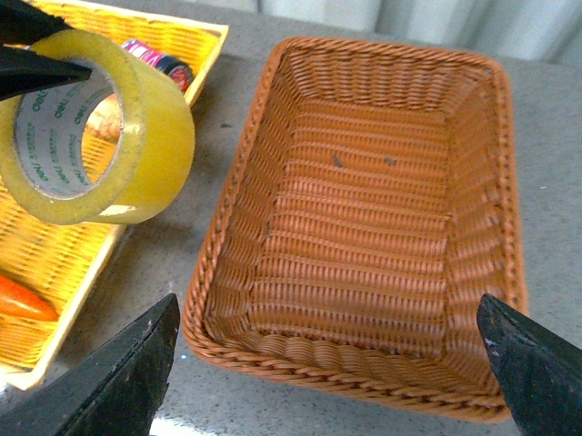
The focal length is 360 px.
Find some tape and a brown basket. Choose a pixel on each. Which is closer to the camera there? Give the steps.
Tape: pixel (136, 136), depth ≈ 18.8 cm
Brown basket: pixel (364, 209), depth ≈ 35.4 cm
Comparison: 18.8 < 35.4
Closer: tape
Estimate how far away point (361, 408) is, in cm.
28.6
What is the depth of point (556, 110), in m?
0.43
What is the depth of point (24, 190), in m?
0.21
